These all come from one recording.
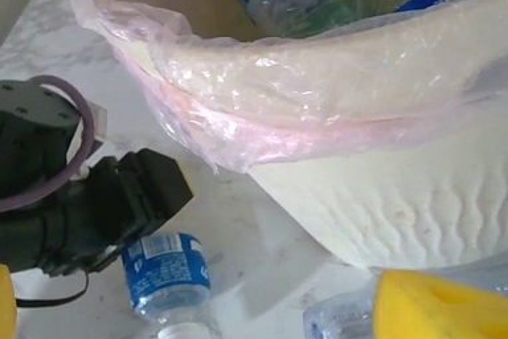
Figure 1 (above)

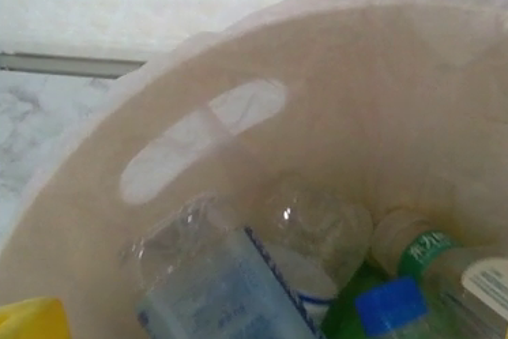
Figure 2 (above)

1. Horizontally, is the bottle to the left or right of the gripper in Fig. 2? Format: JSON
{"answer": "right"}
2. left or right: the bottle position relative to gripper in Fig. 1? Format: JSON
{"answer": "left"}
